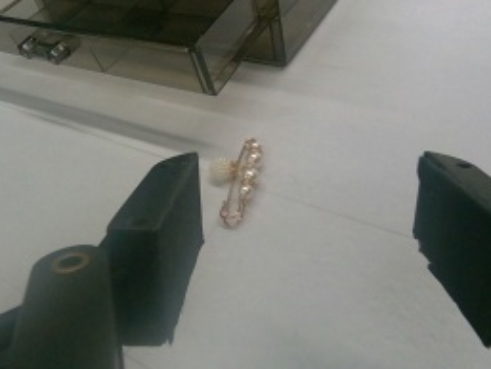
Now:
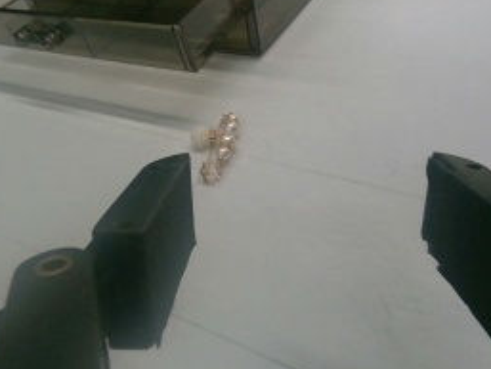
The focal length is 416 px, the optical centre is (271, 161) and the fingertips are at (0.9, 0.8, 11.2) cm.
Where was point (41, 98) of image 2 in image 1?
[50, 111]
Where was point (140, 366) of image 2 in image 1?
out of view
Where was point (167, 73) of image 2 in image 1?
[183, 93]
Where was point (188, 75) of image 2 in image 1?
[206, 96]
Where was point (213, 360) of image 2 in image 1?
out of view
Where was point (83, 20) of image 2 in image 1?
[90, 36]
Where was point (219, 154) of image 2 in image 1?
[241, 192]
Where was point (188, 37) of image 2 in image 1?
[205, 56]
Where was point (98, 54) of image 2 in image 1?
[108, 68]
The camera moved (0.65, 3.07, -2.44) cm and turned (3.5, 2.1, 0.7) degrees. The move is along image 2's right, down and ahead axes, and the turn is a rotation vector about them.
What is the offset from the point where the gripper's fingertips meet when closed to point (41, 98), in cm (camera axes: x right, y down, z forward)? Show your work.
Match in image 1: (50, 111)
Lens distortion: small
With the camera's turn undone = (50, 111) rotated by (-3.5, -2.1, -0.7) degrees = (31, 139)
Disparity in y = 139 - 98 = 41 px
Pixels from centre = 139 - 161 = -22 px
Depth = (focal length · move down - pixels from centre · move ahead) / disparity = (416 · 3.07 - (-22) · (-2.44)) / 41 = (1277.12 - 53.68) / 41 = 1223.44 / 41 = 29.8 cm
Right of the camera = (x - centre x) · depth / focal length = (41 - 271) · 29.8 / 416 = -16.5 cm
Down from the camera = (y - centre y) · depth / focal length = (98 - 161) · 29.8 / 416 = -4.5 cm
From the fingertips = (right, down, depth) - fingertips = (-16.5, -4.5, 29.8) - (0.9, 0.8, 11.2) = (-17.4, -5.3, 18.6) cm
Between the fingers? no
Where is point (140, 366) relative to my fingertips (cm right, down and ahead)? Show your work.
Match in image 1: out of view, so can't triangulate
Estimated depth ≈ 15.0 cm
Right of the camera = (x - centre x) · depth / focal length = (140 - 271) · 15.0 / 416 = -4.7 cm
Down from the camera = (y - centre y) · depth / focal length = (366 - 161) · 15.0 / 416 = 7.4 cm
From the fingertips = (right, down, depth) - fingertips = (-4.7, 7.4, 15.0) - (0.9, 0.8, 11.2) = (-5.6, 6.6, 3.8) cm
Between the fingers? no
